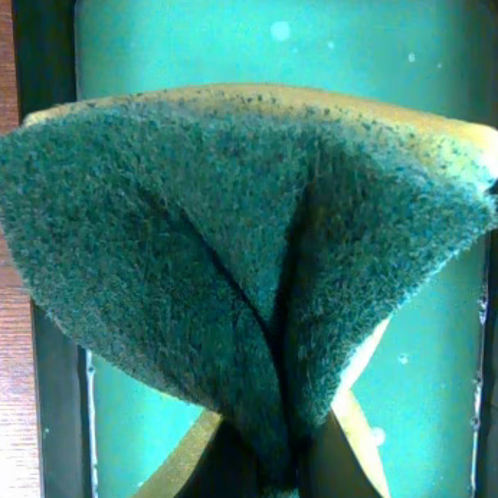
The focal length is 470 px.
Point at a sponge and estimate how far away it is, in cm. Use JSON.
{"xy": [232, 216], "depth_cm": 6.7}
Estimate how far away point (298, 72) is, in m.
0.192
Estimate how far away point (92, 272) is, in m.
0.070
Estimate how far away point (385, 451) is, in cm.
21.5
